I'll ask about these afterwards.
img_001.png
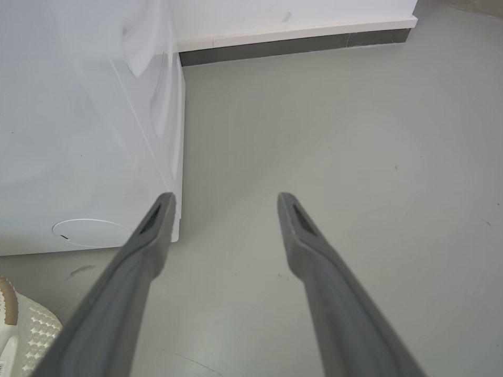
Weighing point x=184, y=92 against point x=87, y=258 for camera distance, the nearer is point x=87, y=258.
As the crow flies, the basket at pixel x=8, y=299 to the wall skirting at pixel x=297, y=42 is 86.3 centimeters.
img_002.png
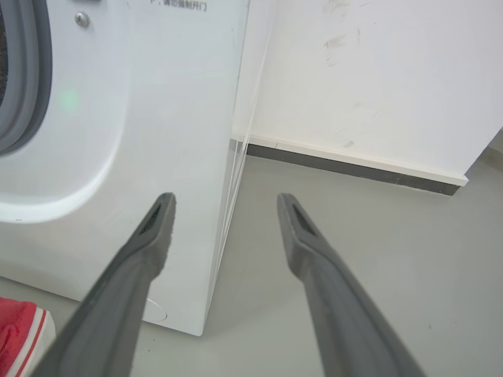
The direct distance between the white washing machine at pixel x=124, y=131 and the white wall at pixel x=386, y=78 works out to 72.7 centimeters.
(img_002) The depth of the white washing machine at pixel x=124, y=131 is 17.3 centimeters.
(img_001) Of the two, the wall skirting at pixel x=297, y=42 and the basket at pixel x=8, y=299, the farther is the wall skirting.
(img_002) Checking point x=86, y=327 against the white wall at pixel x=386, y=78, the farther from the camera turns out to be the white wall at pixel x=386, y=78.
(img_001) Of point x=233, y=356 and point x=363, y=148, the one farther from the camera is point x=363, y=148.
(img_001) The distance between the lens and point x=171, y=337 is 36.8 centimeters.
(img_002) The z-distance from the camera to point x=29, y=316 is 28.3 centimeters.
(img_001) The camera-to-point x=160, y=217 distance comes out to 9.1 centimeters.
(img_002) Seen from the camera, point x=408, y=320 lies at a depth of 53.5 centimeters.
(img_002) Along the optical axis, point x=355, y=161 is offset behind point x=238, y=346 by 40.5 centimeters.
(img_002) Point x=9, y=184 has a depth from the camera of 26.3 centimeters.
